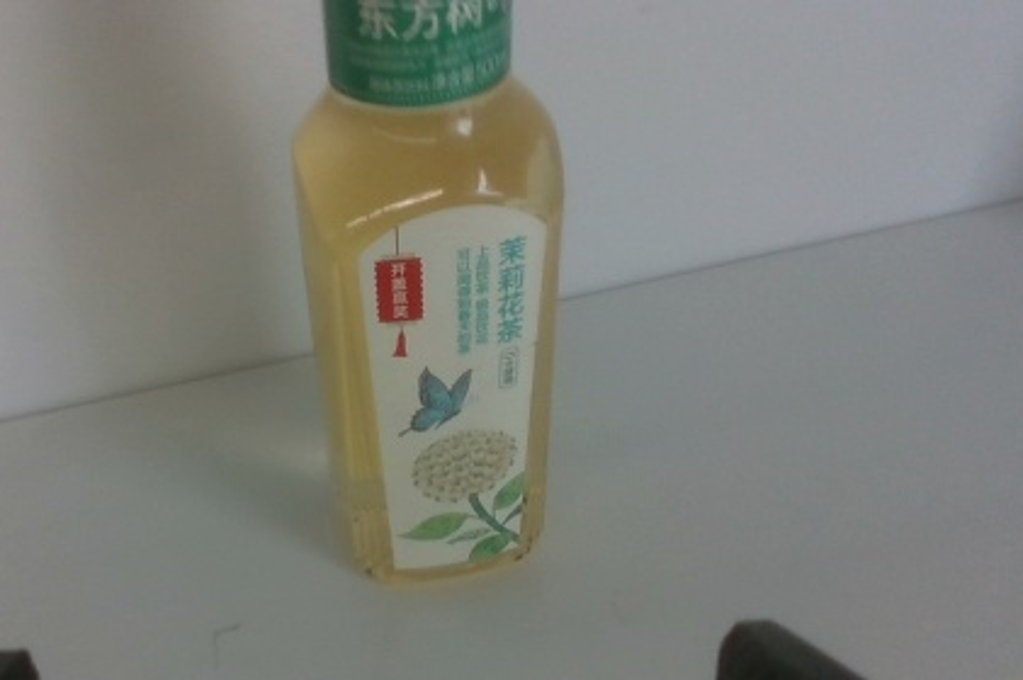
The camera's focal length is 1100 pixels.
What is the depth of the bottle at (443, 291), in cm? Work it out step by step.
Physical size ≈ 6.1 cm
Edges: (309, 291), (557, 291)
Size in pixels = 557 - 309 = 248 px
Depth = focal length × physical size / size in pixels = 1100 × 6.1 / 248 = 27.1 cm
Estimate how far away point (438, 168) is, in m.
0.239
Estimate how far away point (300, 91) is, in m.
0.343
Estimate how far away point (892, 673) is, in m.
0.297
